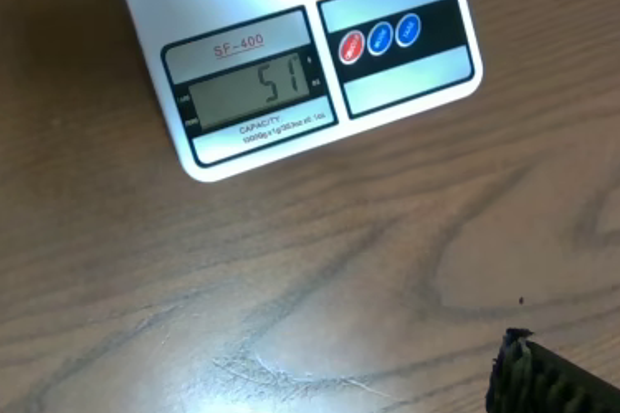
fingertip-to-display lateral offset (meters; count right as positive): 0.01
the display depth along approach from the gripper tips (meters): 0.16
